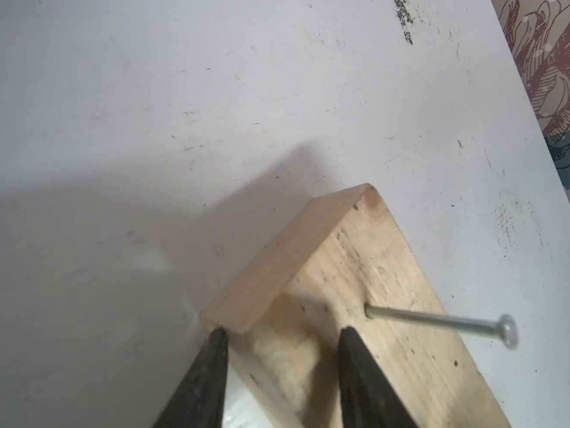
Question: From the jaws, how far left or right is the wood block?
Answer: right by 2.1 cm

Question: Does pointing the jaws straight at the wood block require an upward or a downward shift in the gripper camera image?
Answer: up

